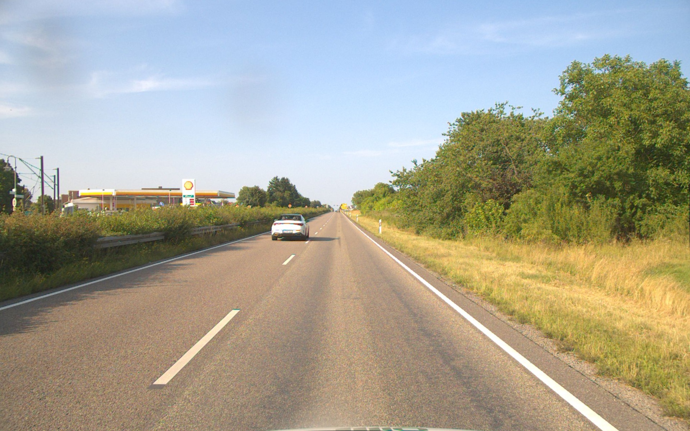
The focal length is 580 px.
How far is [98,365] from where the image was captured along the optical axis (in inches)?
229

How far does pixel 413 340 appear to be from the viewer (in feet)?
22.7

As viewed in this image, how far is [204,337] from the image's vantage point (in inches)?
281

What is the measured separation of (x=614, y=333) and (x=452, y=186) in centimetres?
3396

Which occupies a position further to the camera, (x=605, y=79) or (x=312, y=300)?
(x=605, y=79)

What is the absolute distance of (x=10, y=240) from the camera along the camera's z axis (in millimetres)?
10724

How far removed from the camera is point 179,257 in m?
19.1

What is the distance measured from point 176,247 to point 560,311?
1508 centimetres

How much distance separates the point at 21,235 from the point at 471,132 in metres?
45.2

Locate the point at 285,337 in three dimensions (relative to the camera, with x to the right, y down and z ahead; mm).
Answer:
(-804, 1476, 7188)

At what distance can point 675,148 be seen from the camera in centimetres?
3103

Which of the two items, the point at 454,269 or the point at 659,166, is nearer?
the point at 454,269

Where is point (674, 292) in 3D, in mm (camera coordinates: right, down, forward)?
(8107, 1925, 14553)

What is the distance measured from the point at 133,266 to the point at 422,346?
11.2 metres

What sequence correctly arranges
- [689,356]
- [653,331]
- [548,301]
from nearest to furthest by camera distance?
[689,356]
[653,331]
[548,301]

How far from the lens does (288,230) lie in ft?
97.0

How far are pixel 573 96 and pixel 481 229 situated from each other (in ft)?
34.8

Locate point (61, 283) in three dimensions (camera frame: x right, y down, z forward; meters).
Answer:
(-5.82, 1.37, 11.69)

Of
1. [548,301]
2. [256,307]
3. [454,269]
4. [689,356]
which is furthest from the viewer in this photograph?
[454,269]

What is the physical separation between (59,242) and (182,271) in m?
3.33

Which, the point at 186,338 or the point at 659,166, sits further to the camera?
the point at 659,166

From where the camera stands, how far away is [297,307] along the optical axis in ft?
30.8

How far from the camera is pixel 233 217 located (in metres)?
37.4
